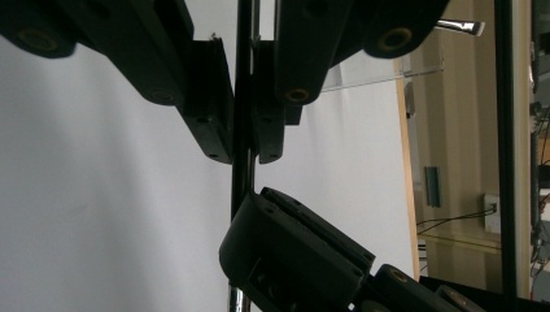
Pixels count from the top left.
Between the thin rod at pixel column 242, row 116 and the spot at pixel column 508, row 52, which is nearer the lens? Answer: the thin rod at pixel column 242, row 116
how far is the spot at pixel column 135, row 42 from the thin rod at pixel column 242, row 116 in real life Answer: approximately 3.9 cm
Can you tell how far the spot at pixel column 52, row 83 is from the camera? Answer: approximately 12.9 cm
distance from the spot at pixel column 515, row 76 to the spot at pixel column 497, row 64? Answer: approximately 6.4 cm
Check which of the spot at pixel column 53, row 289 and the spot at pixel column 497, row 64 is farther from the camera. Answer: the spot at pixel column 497, row 64
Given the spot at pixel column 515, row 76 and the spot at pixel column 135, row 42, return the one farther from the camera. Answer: the spot at pixel column 515, row 76
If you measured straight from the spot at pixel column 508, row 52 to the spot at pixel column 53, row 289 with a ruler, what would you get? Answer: approximately 115.6 cm
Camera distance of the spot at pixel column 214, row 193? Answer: approximately 19.3 cm
